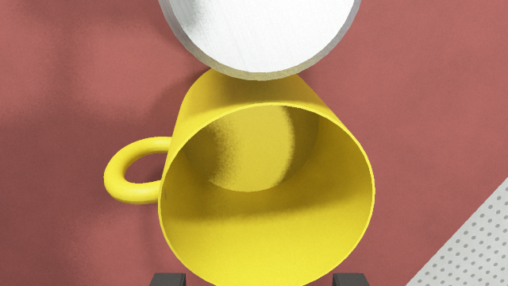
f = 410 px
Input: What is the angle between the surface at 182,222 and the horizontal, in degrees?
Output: Approx. 90°
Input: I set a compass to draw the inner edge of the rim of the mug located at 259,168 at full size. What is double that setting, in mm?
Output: Approx. 95mm
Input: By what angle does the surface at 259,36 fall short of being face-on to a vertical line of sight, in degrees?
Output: Approx. 0°
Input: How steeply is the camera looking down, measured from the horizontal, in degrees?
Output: Approx. 67°
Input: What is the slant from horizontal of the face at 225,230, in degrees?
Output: Approx. 90°
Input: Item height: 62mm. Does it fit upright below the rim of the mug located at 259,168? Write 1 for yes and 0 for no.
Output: 1
